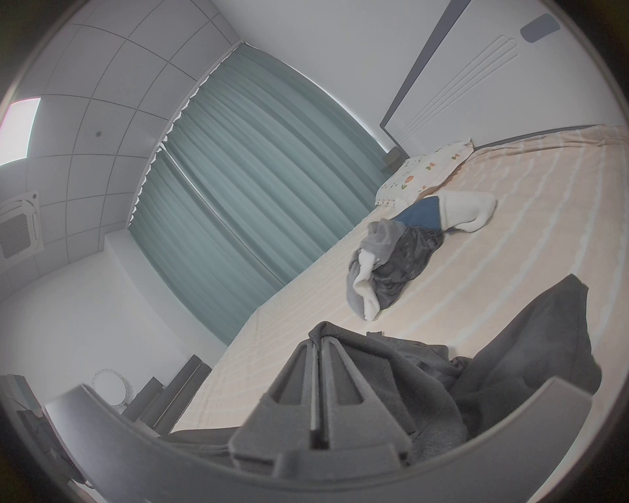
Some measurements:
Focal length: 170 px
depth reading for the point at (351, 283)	17 in
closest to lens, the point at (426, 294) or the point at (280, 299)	the point at (426, 294)
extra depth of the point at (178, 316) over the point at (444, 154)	58 in
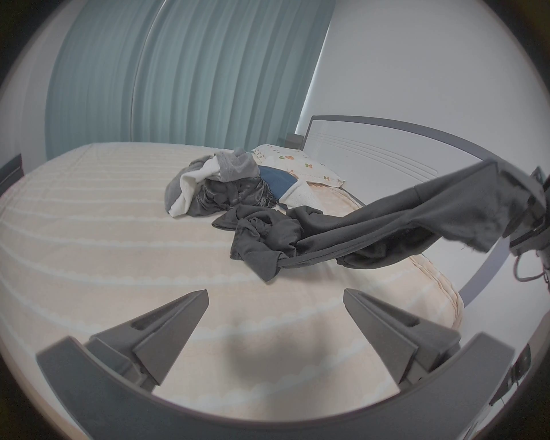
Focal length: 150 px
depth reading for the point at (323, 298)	9 in
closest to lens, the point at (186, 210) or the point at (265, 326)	the point at (265, 326)
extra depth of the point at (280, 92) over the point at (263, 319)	41 in
